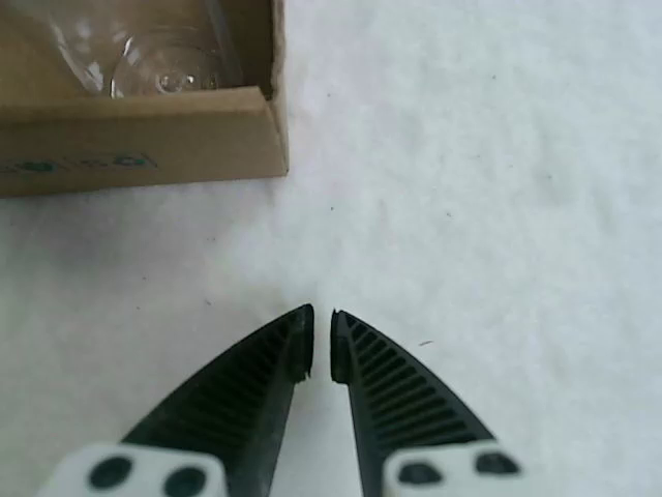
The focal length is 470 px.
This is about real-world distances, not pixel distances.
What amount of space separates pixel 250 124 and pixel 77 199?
100 mm

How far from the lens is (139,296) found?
18.8cm

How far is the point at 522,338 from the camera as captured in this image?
192mm

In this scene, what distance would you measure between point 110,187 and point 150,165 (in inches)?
1.38

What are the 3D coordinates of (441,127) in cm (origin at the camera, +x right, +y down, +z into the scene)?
(4.4, -5.3, 20.5)

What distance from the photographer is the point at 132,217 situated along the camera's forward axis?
0.627 feet

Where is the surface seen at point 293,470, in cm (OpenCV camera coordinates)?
(-1.8, 8.6, 18.2)

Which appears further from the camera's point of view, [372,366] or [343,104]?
[343,104]

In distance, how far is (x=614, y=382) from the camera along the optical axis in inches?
7.53

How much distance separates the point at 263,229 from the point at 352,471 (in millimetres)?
103

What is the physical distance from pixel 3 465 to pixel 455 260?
7.68 inches

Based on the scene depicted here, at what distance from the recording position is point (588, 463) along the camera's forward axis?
187mm

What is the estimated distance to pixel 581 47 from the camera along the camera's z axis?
0.21 metres

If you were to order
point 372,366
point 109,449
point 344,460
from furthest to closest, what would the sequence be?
point 344,460 → point 372,366 → point 109,449

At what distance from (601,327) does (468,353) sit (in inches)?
2.25

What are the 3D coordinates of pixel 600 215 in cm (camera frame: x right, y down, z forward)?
(11.1, -1.4, 20.1)

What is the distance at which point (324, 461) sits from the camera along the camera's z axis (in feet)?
0.60

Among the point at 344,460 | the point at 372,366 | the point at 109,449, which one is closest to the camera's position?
the point at 109,449

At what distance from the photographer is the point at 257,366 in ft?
0.36

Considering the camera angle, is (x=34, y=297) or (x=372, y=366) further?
(x=34, y=297)

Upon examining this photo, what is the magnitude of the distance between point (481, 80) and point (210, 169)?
124 millimetres

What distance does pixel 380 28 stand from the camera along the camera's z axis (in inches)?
8.23

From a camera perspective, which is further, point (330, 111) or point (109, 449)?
point (330, 111)
